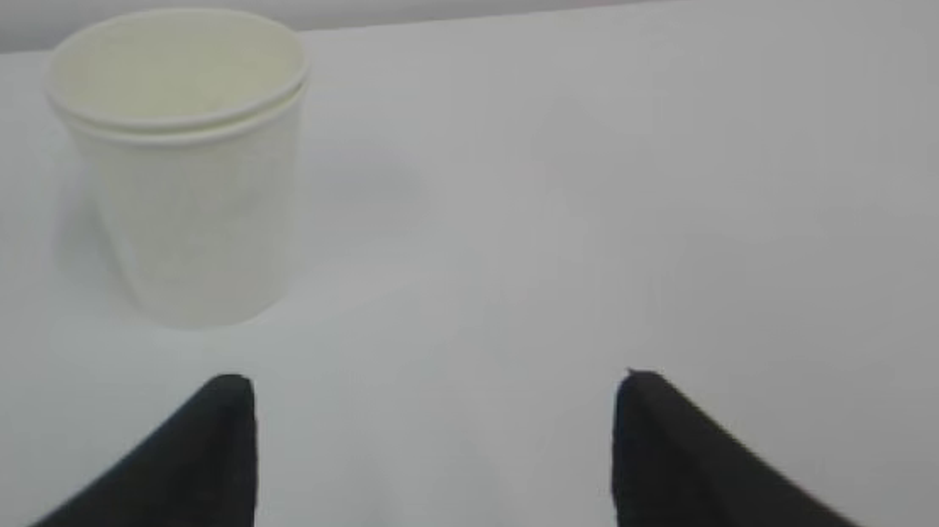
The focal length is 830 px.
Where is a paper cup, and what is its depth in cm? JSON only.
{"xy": [182, 177], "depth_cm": 23.1}
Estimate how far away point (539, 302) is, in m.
0.292
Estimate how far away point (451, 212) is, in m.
0.331
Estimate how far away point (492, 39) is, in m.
0.460
